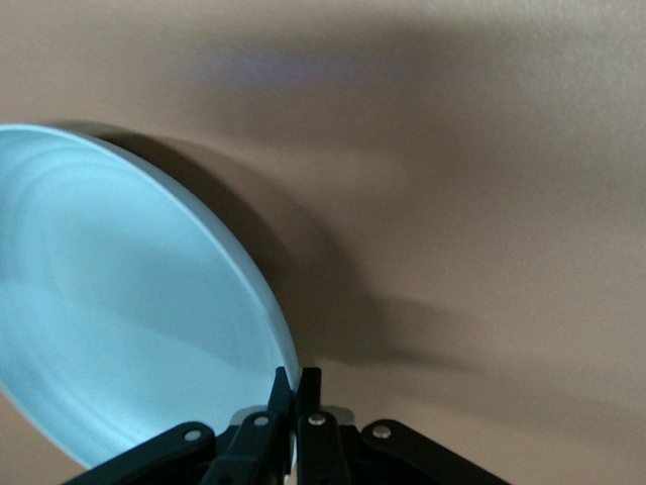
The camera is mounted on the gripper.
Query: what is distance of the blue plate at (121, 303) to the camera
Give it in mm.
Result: 186 mm
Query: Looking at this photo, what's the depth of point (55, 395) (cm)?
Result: 21.0 cm
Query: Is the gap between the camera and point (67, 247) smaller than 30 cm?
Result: yes
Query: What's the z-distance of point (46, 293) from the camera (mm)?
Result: 194 mm
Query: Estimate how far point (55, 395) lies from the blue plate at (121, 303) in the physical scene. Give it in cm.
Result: 7.6 cm
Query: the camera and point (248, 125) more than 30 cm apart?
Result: no
